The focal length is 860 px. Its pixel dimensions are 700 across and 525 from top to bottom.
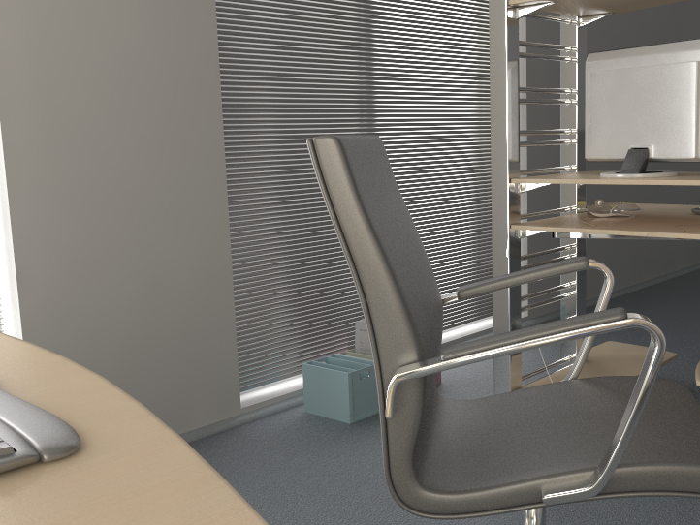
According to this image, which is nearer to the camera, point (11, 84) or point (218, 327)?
point (11, 84)

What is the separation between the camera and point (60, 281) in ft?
8.85

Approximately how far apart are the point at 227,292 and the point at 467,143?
1.67m

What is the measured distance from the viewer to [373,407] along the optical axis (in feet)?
10.7

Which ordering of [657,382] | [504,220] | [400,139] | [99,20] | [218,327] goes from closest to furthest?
[657,382] < [99,20] < [504,220] < [218,327] < [400,139]

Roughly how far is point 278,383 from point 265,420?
33cm

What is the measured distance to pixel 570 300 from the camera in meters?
3.34

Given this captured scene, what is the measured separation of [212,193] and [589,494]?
2112mm

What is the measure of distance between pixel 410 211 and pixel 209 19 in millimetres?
1372

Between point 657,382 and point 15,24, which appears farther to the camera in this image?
point 15,24

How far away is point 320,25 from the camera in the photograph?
3.50 m

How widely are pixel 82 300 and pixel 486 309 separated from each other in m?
2.34

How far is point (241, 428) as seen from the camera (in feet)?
10.4

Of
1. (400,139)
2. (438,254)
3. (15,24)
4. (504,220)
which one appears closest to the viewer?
(15,24)

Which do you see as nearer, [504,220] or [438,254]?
[504,220]

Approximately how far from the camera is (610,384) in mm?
1667

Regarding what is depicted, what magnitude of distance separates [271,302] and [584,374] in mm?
1237

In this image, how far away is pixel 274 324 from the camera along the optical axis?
3.44 m

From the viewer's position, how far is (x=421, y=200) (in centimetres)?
405

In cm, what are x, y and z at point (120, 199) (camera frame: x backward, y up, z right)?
(-283, 21, -74)

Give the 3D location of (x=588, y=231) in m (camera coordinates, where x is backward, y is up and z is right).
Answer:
(-2.72, 0.10, 0.76)

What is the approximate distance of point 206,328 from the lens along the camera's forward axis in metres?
3.11

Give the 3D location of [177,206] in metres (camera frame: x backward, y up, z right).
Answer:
(-2.99, 0.19, -0.59)
